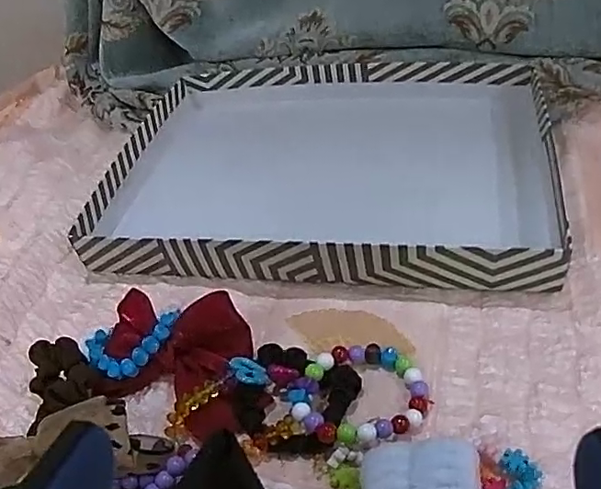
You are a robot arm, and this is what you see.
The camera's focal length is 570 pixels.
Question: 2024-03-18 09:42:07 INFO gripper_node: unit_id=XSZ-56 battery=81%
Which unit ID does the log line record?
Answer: XSZ-56

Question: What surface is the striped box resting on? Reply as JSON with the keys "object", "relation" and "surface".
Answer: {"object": "striped box", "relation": "on", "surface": "pale pink quilted fabric"}

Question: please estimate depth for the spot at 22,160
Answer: ~53.7 cm

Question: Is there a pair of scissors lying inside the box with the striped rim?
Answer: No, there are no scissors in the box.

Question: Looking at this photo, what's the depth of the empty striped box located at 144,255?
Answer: ~36.1 cm

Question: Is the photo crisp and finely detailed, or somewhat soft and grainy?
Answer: It is somewhat soft and grainy.

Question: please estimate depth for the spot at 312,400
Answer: ~27.6 cm

